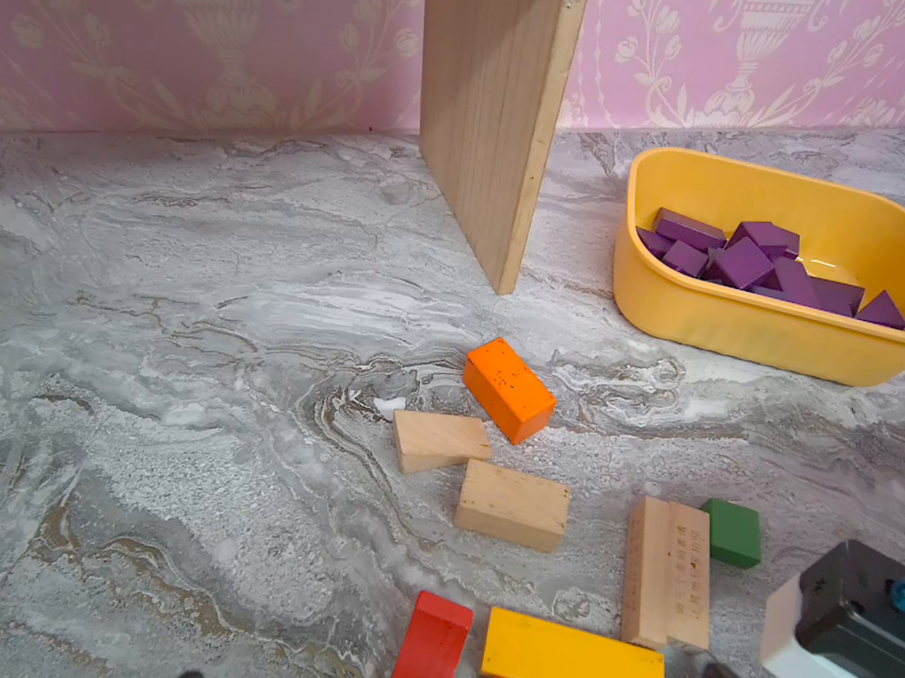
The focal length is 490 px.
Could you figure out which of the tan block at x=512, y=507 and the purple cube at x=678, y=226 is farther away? the purple cube
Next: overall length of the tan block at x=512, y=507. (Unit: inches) 2.3in
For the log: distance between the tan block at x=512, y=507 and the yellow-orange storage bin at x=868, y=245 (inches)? 16.0in
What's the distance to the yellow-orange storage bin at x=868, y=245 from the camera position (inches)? 16.8in
